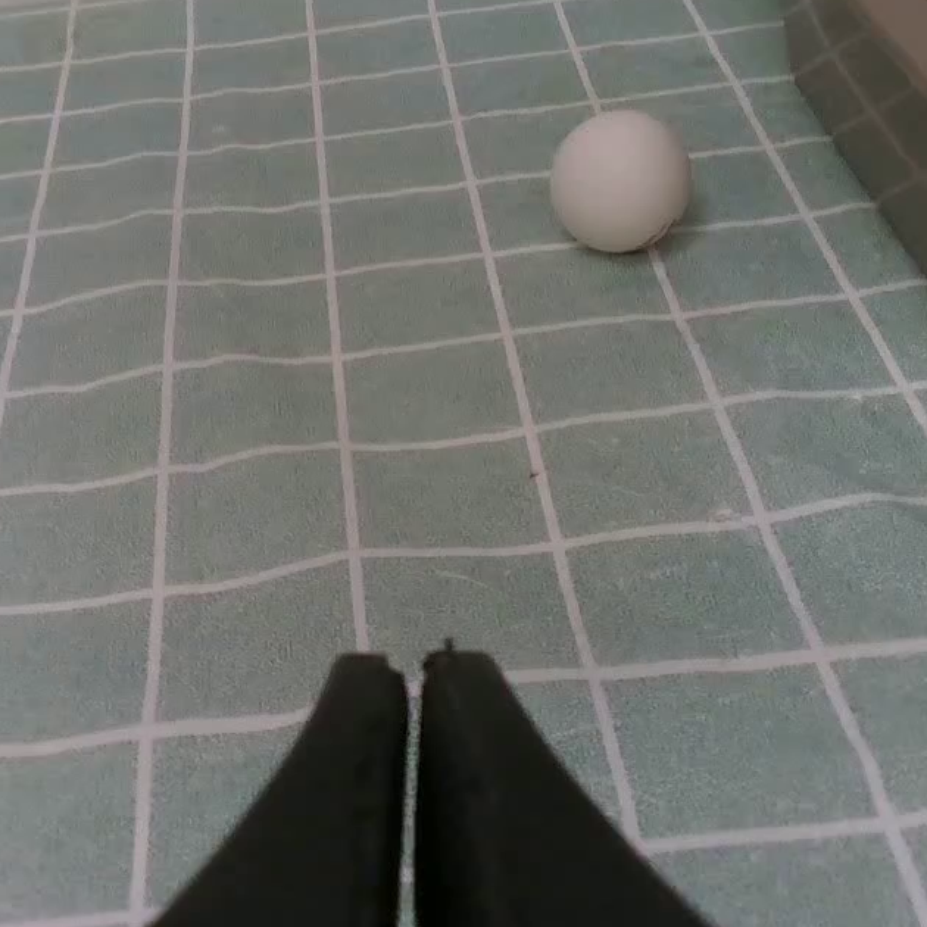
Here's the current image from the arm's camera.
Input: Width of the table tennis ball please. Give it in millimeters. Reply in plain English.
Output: The width of the table tennis ball is 40 mm.
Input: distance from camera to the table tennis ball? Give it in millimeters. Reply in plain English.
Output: The table tennis ball lies at roughly 367 mm from the camera.
